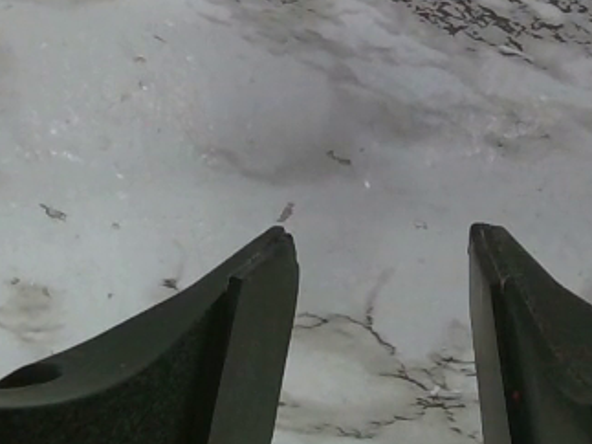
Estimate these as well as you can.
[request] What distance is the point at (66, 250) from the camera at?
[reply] Approximately 0.19 metres.
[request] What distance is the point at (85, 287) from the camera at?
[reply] Approximately 0.20 metres.
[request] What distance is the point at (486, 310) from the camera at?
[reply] Approximately 0.11 metres.
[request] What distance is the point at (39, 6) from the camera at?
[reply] Approximately 0.16 metres.
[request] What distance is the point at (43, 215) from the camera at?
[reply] Approximately 0.19 metres.
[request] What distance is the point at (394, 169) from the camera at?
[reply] Approximately 0.18 metres.
